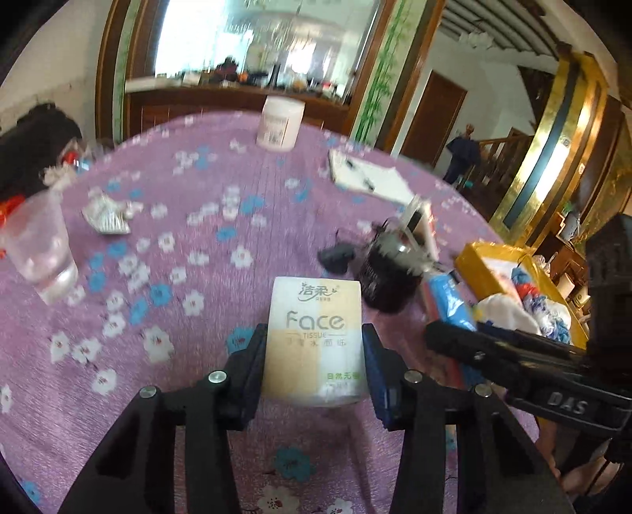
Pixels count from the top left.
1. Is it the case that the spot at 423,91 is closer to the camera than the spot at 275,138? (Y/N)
N
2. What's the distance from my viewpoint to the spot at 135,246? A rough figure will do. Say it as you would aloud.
One hundred eighty-eight millimetres
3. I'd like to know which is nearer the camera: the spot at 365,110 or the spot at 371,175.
The spot at 371,175
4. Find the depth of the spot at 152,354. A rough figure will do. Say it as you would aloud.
One hundred twenty-nine millimetres
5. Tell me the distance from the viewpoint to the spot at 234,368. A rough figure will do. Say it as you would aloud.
Eighty-three millimetres
